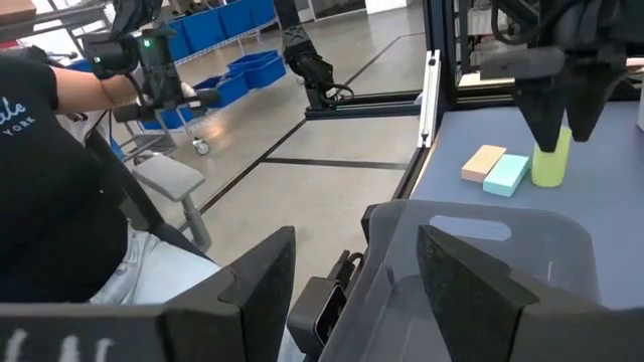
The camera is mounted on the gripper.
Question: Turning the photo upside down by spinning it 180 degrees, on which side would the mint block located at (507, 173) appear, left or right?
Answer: left

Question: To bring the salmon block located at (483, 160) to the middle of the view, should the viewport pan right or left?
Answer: right

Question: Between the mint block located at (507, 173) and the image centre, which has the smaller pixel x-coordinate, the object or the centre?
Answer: the centre

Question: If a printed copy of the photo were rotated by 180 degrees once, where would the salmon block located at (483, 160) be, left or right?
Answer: left

